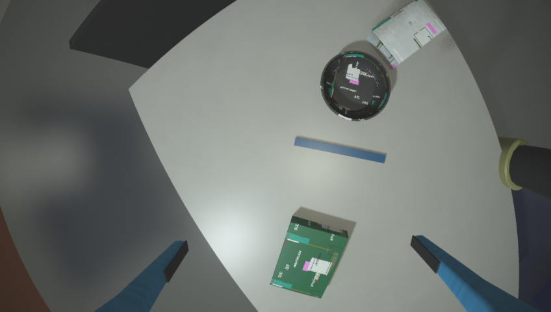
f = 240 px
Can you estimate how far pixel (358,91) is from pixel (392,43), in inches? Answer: 3 inches
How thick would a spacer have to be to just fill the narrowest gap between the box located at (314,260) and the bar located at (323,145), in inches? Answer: 4 inches
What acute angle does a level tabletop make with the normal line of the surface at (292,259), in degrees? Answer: 90°
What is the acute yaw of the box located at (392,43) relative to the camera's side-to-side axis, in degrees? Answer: 38°
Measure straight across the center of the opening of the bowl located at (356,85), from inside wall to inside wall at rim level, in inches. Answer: 3 inches
